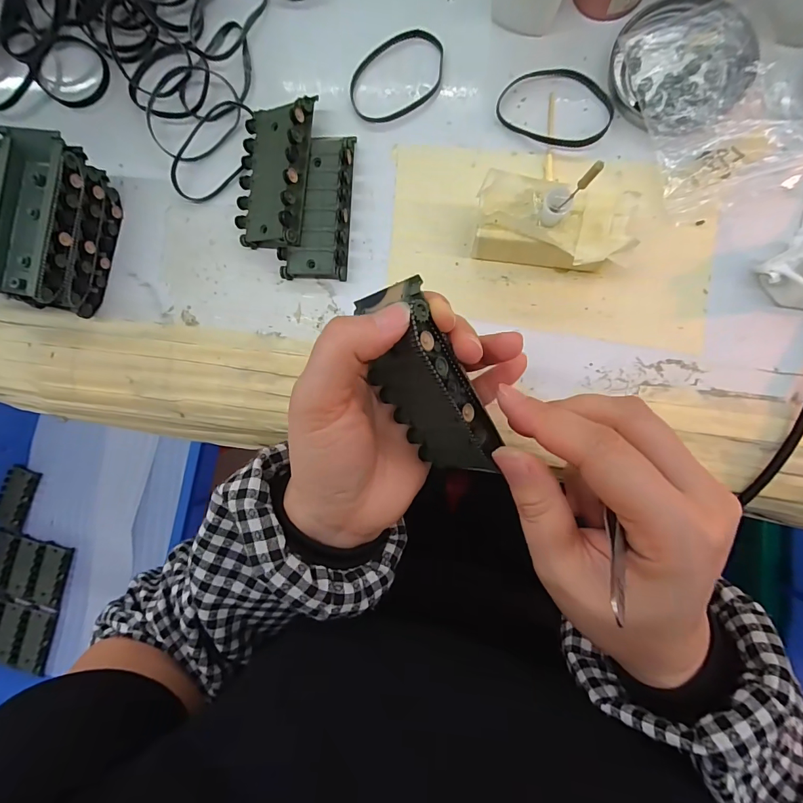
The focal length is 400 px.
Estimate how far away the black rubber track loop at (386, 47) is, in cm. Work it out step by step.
Edges: (351, 77), (442, 77)
Physical size ~ 6.0 cm
Size in the image = 442 - 351 = 91 px
Depth = focal length * physical size / size in the image = 400 * 6.0 / 91 = 26.4 cm
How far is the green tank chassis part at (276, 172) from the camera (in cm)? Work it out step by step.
Edges: (282, 105), (266, 248)
Physical size ~ 9.4 cm
Size in the image = sqrt((282 - 266)**2 + (248 - 105)**2) = 144 px
Depth = focal length * physical size / size in the image = 400 * 9.4 / 144 = 26.1 cm
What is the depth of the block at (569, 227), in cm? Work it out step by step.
Edges: (477, 221), (638, 239)
Physical size ~ 9.3 cm
Size in the image = sqrt((638 - 477)**2 + (239 - 221)**2) = 162 px
Depth = focal length * physical size / size in the image = 400 * 9.3 / 162 = 23.0 cm
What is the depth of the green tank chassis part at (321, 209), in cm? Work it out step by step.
Edges: (320, 137), (310, 278)
Physical size ~ 9.3 cm
Size in the image = sqrt((320 - 310)**2 + (278 - 137)**2) = 141 px
Depth = focal length * physical size / size in the image = 400 * 9.3 / 141 = 26.4 cm
